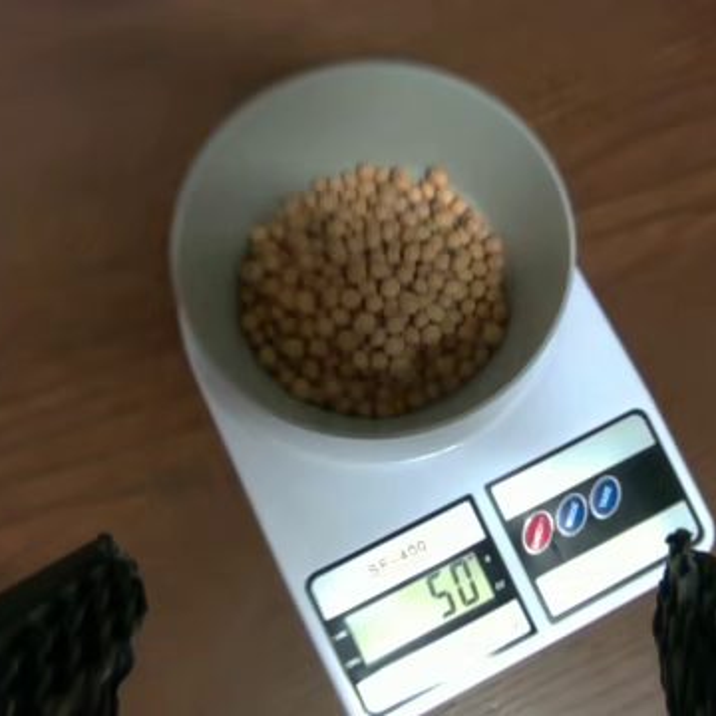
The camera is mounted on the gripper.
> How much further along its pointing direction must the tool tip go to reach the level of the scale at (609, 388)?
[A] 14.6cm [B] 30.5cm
[A]
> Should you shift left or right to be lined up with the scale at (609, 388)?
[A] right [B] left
[A]
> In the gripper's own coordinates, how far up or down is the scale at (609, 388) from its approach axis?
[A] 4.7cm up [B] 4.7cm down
[B]
